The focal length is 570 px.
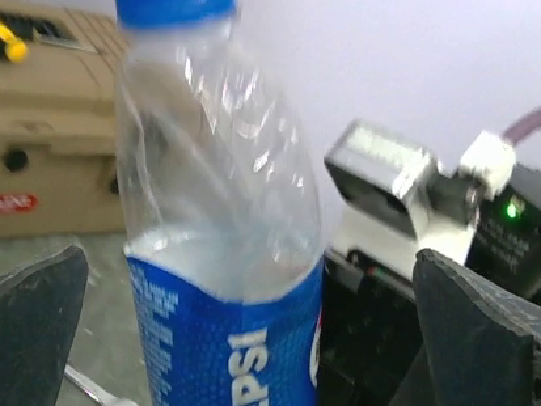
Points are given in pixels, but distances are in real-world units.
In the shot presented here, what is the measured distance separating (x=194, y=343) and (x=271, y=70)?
64.7 cm

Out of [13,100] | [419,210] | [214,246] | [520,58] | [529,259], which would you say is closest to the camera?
[214,246]

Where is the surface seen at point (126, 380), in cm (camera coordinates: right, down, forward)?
(-14.8, 18.1, 58.1)

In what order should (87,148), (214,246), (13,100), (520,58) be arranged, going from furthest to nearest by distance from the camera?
(520,58) > (87,148) > (13,100) > (214,246)

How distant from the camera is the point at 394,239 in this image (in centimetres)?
24.5

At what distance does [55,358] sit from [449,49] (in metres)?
0.669

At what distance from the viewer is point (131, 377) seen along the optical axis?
586 mm

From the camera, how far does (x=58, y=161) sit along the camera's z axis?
596 millimetres

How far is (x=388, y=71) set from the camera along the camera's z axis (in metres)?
0.727

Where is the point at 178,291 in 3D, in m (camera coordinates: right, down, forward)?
(-0.025, 0.024, 0.155)

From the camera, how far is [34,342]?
0.117m

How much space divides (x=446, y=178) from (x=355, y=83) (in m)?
0.545

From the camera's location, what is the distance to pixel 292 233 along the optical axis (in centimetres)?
16.3

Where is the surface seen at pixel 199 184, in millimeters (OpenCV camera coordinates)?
(-19, -5, 154)

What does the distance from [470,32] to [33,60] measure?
1.648 feet

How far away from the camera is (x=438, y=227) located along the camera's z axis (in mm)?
237

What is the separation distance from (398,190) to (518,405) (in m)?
0.131

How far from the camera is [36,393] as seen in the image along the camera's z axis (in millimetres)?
119

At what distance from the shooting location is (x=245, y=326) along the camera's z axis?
15.9 cm

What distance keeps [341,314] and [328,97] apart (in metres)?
0.547

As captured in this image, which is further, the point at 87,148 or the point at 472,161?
the point at 87,148

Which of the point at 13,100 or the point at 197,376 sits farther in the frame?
the point at 13,100

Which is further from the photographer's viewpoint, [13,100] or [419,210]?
[13,100]
